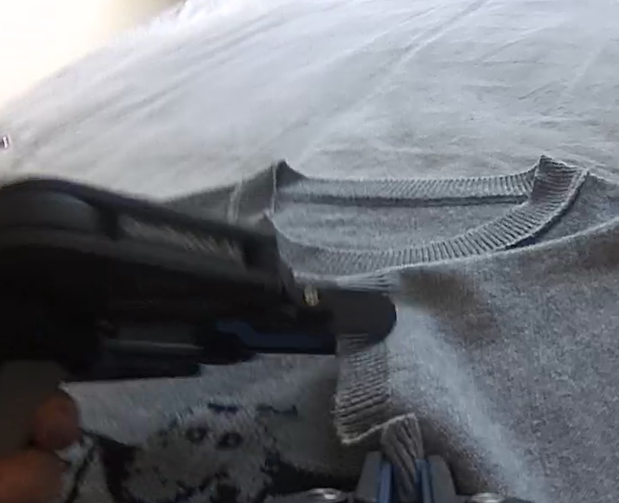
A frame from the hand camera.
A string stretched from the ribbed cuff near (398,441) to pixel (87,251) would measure 3.5 inches.
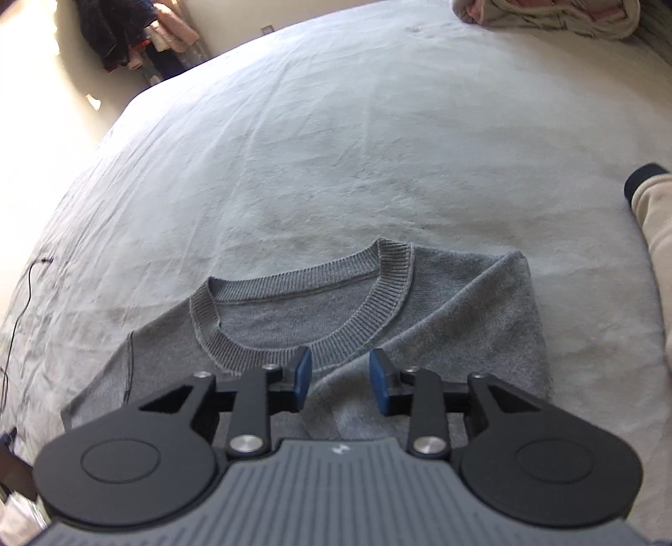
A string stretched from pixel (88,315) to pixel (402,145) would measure 19.7 inches.
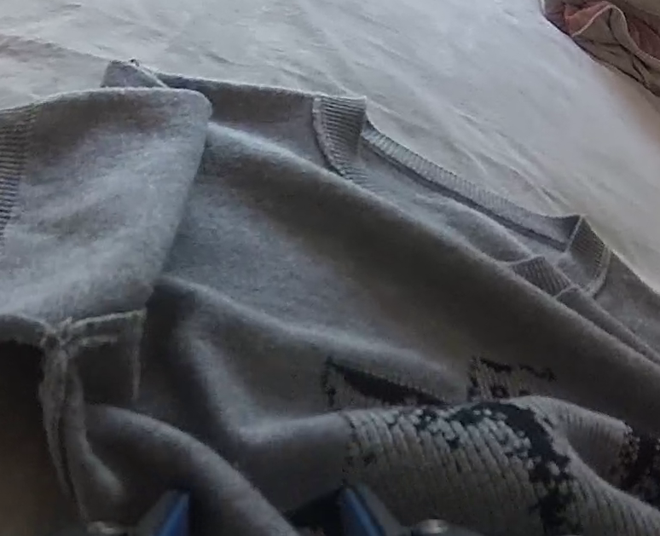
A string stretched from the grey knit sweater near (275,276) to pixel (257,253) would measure 0.5 inches.
